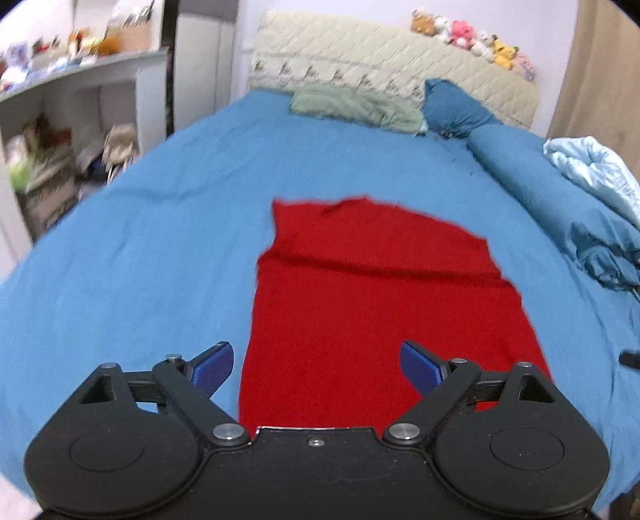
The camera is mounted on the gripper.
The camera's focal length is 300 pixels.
For this photo, is the blue bed sheet at (152, 248) or the dark blue pillow at (452, 110) closer to the camera?
blue bed sheet

Judging by depth only, is the headboard at (392, 76) nearer to the viewer than the red garment at (376, 304)?
No

Which sits further from the lens, point (555, 377) or the green pillow at (352, 108)?
green pillow at (352, 108)

